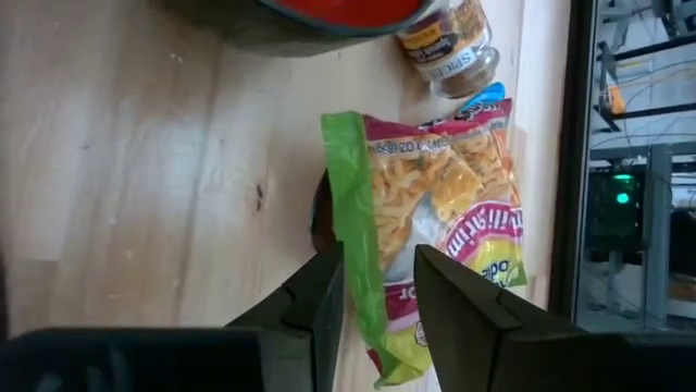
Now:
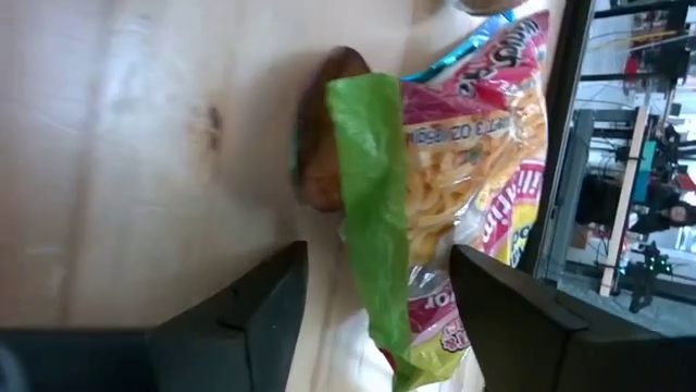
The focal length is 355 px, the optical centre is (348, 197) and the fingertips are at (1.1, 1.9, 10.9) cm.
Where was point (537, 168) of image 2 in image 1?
[509, 210]
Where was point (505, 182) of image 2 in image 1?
[469, 210]
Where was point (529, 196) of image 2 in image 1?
[501, 232]
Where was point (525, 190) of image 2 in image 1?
[497, 226]
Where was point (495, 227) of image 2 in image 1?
[463, 245]
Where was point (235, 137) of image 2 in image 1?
[271, 202]
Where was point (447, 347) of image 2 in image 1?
[420, 342]
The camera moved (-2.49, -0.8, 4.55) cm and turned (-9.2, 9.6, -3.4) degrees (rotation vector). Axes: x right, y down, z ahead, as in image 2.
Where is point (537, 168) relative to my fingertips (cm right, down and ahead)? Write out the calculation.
In image 1: (509, 210)
Lens distortion: small
Without the rotation = (509, 210) rotated by (9.2, -9.6, 3.4) degrees = (443, 161)
Disparity in x = 443 − 537 = -94 px
Pixels from centre = 443 − 348 = 95 px
Depth = (focal length × move right − pixels from centre × move ahead) / disparity = (355 × (-2.49) − 95 × 4.55) / (-94) = (-883.95 − 432.25) / (-94) = -1316.2 / (-94) = 14.0 cm
Right of the camera = (x − centre x) × depth / focal length = (537 − 348) × 14.0 / 355 = 7.5 cm
Down from the camera = (y − centre y) × depth / focal length = (168 − 197) × 14.0 / 355 = -1.1 cm
Offset = (right, down, depth) − fingertips = (7.5, -1.1, 14.0) − (1.1, 1.9, 10.9) = (6.4, -3.0, 3.1) cm
Between the fingers? no
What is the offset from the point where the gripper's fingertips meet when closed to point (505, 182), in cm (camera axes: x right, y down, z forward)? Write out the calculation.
In image 1: (469, 210)
Lens distortion: small
Without the rotation = (469, 210) rotated by (9.2, -9.6, 3.4) degrees = (407, 159)
Disparity in x = 407 − 505 = -98 px
Pixels from centre = 407 − 348 = 59 px
Depth = (focal length × move right − pixels from centre × move ahead) / disparity = (355 × (-2.49) − 59 × 4.55) / (-98) = (-883.95 − 268.45) / (-98) = -1152.4 / (-98) = 11.8 cm
Right of the camera = (x − centre x) × depth / focal length = (505 − 348) × 11.8 / 355 = 5.2 cm
Down from the camera = (y − centre y) × depth / focal length = (182 − 197) × 11.8 / 355 = -0.5 cm
Offset = (right, down, depth) − fingertips = (5.2, -0.5, 11.8) − (1.1, 1.9, 10.9) = (4.1, -2.4, 0.9) cm
Between the fingers? no
